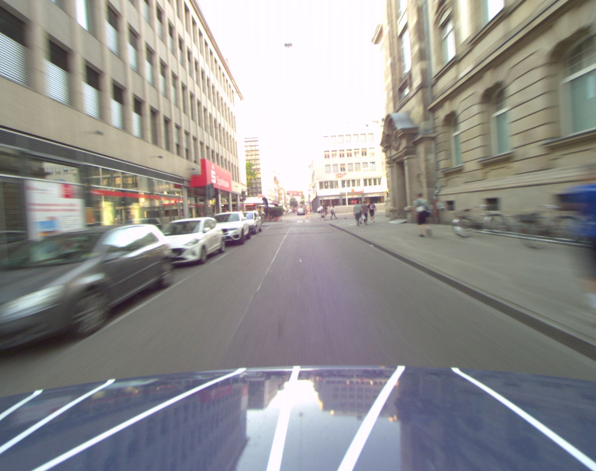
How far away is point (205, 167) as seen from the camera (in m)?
22.1

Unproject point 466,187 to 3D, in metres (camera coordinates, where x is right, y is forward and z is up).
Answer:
(7.61, 13.86, 2.21)

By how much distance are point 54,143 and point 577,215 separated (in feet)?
42.0

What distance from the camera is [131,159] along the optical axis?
14.1 m

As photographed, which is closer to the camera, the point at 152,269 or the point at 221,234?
the point at 152,269

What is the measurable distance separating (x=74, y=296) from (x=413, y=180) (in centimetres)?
1738

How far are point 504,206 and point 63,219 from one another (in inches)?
597

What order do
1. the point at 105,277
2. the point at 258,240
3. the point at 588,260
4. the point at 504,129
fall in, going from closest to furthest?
the point at 588,260 < the point at 105,277 < the point at 504,129 < the point at 258,240

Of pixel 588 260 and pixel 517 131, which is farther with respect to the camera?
pixel 517 131

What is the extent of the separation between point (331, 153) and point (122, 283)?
6658 centimetres

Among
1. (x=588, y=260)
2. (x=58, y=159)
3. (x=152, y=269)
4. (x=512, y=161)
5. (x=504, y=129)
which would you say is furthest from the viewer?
(x=504, y=129)

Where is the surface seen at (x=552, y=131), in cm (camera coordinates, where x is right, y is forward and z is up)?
(761, 905, 312)

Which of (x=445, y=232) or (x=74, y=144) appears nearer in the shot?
(x=74, y=144)

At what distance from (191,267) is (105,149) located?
6.62m

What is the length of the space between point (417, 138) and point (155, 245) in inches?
600

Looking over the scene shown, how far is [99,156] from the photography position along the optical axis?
11.9 metres

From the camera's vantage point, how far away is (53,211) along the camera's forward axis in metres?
9.72

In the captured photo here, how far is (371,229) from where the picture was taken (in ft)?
59.7

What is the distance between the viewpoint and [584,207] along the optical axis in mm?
3229

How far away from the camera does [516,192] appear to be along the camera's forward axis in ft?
34.1

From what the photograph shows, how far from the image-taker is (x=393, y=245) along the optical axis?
1143 centimetres

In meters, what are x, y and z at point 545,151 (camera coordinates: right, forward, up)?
(7.49, 9.17, 2.54)

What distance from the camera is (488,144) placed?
1235 centimetres
